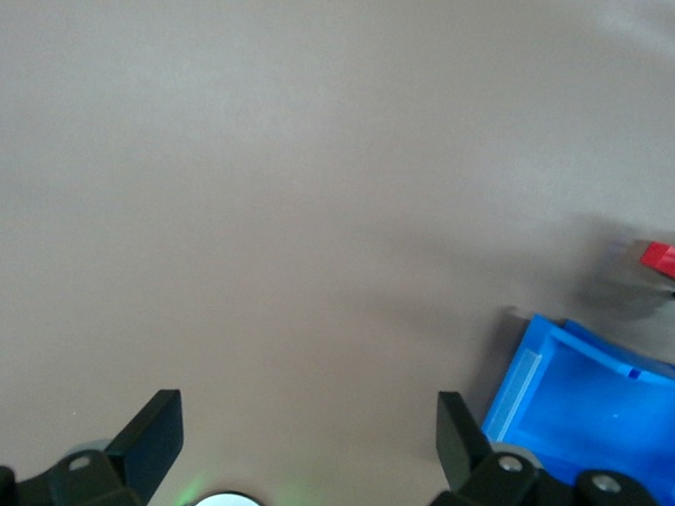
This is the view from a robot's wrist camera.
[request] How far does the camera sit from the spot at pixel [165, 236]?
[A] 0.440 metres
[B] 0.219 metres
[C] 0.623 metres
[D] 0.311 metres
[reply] [C]
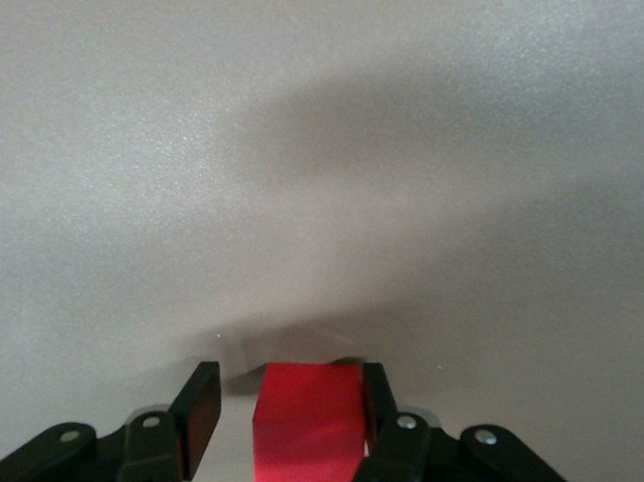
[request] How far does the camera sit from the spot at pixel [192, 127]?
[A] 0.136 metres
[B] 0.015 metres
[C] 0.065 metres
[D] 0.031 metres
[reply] [A]
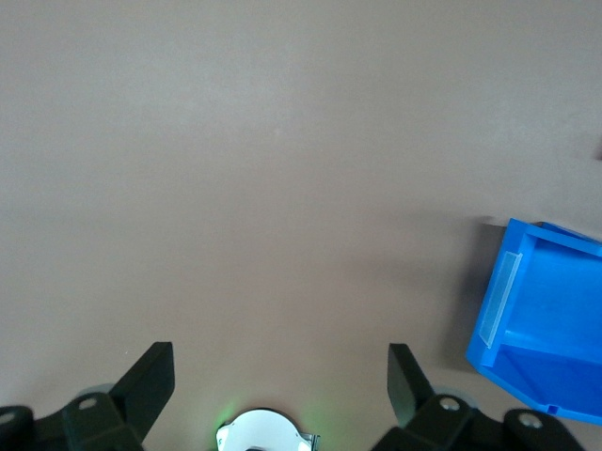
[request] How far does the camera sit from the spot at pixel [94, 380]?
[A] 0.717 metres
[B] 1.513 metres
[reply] [A]
